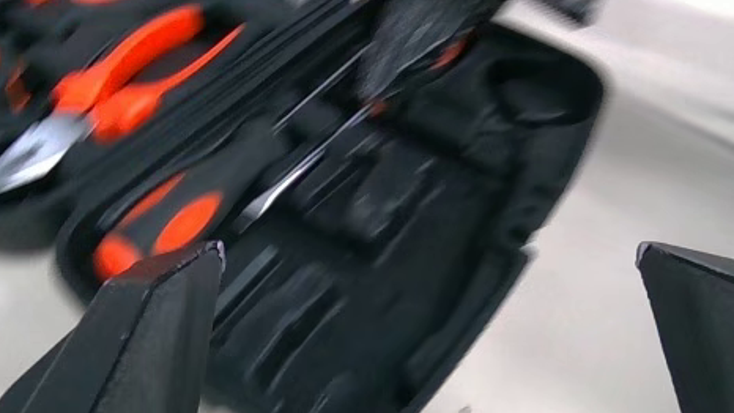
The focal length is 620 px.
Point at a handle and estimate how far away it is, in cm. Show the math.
Position in the image: (185, 210)
Endpoints: (98, 273), (282, 141)
Size in pixels = √((282 - 98)² + (273 - 141)²) = 226 px
Physical size ≈ 8.9 cm
Depth = focal length × physical size / size in pixels = 620 × 8.9 / 226 = 24.4 cm
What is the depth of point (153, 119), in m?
0.248
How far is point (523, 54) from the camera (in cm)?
31.4
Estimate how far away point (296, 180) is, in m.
0.249
